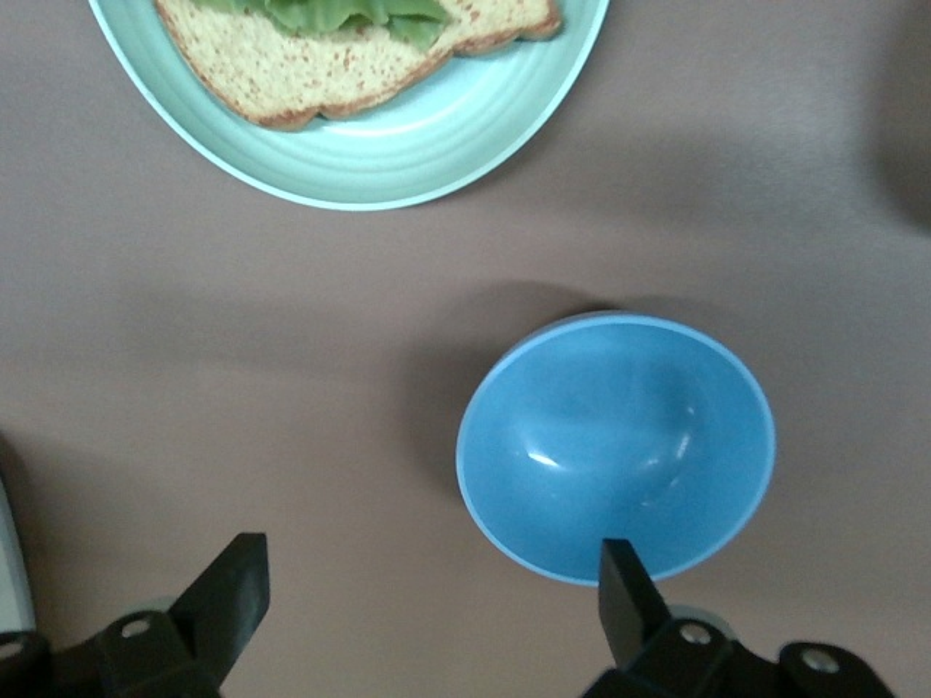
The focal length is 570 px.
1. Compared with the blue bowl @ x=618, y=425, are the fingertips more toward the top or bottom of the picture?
Bottom
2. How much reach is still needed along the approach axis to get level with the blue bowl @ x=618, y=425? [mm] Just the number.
126
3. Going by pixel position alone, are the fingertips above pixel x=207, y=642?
Yes
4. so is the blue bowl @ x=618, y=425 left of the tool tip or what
No
